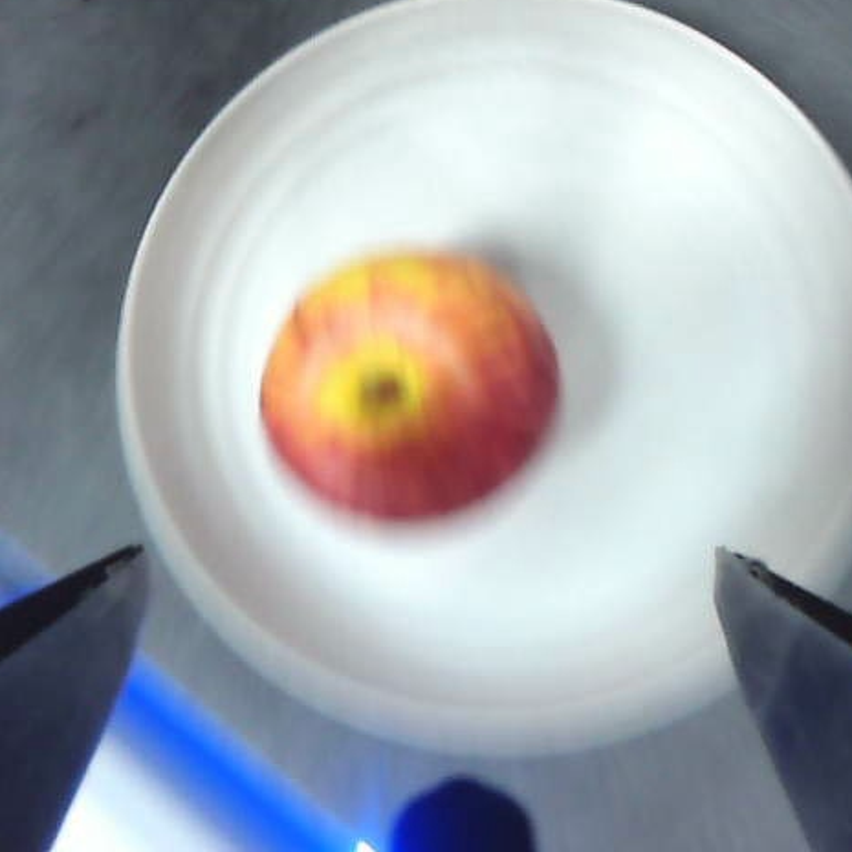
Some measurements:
> In the picture, is moving to the plate at column 554, row 132 from the centre a move away from or towards the right edge?
Options: towards | away from
towards
> If the plate at column 554, row 132 were pushed a little toward the left edge of the frame, would it get farther from the centre?
Options: no | yes
no
